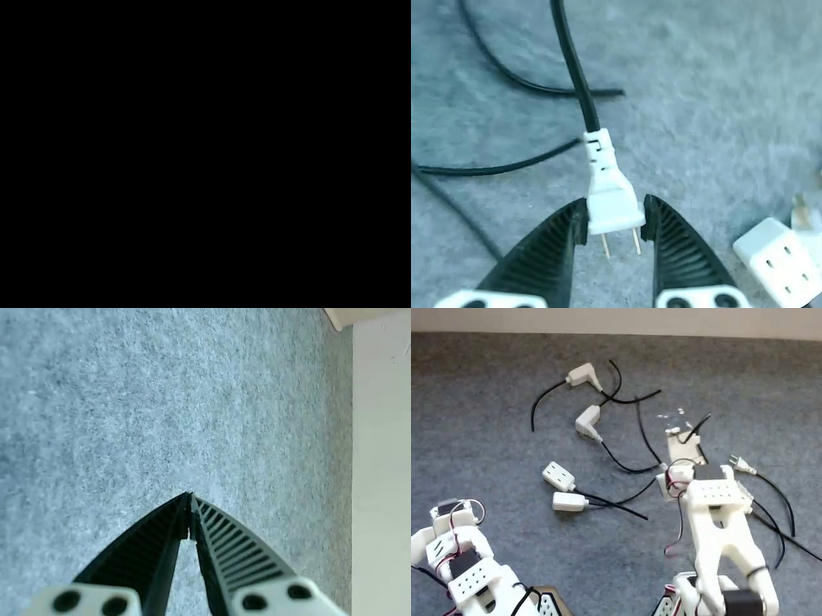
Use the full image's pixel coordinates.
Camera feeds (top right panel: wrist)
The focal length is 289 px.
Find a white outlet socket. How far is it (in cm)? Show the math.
Pixel: (780, 259)
Edge pixels: (759, 281), (805, 246)
Size in pixels = √((805 − 759)² + (281 − 246)²) = 58 px
Physical size ≈ 3.2 cm
Distance from the camera = focal length × physical size ÷ size in pixels = 289 × 3.2 ÷ 58 = 15.9 cm
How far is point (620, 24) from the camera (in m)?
0.160
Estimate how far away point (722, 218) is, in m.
0.173
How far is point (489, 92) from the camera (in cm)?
15.5
